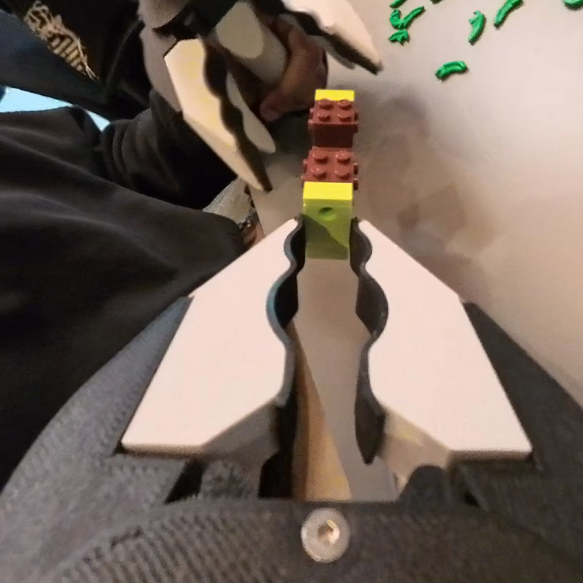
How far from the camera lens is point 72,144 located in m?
0.412

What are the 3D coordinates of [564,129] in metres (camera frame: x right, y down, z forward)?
(0.111, -0.067, 0.147)

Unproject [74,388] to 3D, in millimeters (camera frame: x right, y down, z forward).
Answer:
(-116, 50, 239)

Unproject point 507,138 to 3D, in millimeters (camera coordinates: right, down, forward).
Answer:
(98, -70, 167)

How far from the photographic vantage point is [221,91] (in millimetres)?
207

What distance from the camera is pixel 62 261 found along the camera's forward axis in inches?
10.81

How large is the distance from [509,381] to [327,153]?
9.5cm

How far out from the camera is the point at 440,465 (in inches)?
2.53

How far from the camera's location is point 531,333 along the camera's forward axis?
0.463 ft

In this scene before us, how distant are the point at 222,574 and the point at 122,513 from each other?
0.018 metres

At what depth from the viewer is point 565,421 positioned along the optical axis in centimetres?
6.6

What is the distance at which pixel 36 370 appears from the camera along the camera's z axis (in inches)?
9.38

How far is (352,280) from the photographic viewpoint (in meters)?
0.224

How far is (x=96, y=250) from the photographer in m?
0.288
